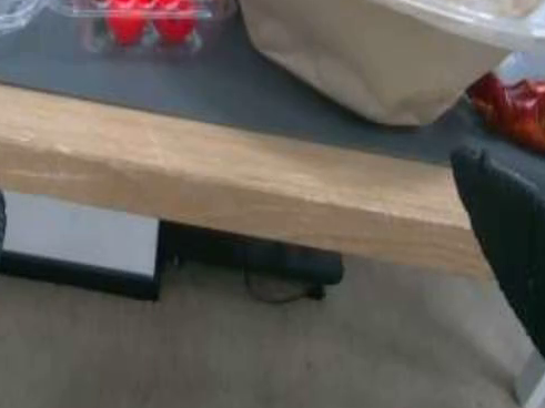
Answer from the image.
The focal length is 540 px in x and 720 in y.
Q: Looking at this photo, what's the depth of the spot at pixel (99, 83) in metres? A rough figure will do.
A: around 0.25 metres
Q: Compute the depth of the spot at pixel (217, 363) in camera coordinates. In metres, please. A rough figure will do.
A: around 1.07 metres
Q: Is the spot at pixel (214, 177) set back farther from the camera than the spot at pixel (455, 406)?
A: nope
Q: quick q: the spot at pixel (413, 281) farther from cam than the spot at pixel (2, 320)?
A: yep
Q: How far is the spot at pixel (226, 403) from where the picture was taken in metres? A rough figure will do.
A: around 1.02 metres
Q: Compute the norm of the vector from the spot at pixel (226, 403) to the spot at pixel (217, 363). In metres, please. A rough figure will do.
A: around 0.07 metres
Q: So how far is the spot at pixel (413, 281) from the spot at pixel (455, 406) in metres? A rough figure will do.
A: around 0.27 metres
